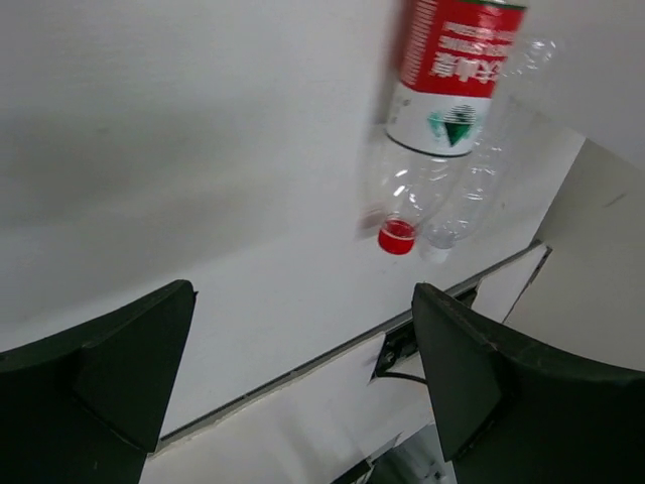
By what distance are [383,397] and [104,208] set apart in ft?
1.937

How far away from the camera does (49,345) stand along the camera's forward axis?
3.38 inches

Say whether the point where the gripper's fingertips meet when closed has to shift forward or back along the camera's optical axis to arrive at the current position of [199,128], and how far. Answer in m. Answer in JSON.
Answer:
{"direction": "forward", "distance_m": 0.070}

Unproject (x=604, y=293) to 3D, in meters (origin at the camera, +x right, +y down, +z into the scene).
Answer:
(0.484, 0.080, 0.654)

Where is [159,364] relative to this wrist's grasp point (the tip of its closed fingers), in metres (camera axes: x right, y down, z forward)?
(-0.042, 0.020, -0.029)

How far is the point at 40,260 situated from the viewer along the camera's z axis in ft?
0.692

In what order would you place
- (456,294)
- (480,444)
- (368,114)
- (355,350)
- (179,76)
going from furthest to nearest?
(456,294), (355,350), (368,114), (179,76), (480,444)

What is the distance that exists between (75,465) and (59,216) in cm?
16.0

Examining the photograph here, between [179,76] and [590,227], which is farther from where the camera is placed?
[590,227]

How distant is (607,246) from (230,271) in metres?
0.627

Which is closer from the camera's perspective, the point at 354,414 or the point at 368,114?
the point at 368,114

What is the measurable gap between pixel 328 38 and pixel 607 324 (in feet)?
2.302

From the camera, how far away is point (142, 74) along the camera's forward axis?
0.614 ft

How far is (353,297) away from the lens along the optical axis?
0.427 meters

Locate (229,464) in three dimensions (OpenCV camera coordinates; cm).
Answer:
(-10.5, 26.9, 48.4)

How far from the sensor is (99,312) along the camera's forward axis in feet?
0.826

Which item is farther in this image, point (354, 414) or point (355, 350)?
point (354, 414)

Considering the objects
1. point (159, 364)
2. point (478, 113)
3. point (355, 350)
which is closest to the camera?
point (159, 364)

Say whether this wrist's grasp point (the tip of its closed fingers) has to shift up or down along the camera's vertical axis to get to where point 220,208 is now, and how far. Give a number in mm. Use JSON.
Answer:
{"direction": "up", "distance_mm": 41}

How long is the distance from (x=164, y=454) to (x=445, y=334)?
0.376m

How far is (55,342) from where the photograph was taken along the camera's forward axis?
88 millimetres

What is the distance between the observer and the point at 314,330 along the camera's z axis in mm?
421

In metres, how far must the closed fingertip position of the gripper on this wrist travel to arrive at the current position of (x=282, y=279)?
0.192

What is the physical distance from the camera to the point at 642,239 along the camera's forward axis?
0.583 metres

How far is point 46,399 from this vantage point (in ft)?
0.234

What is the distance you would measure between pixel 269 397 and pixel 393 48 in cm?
36.5

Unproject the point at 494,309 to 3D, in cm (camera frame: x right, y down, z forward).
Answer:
(34.5, 12.1, 75.6)
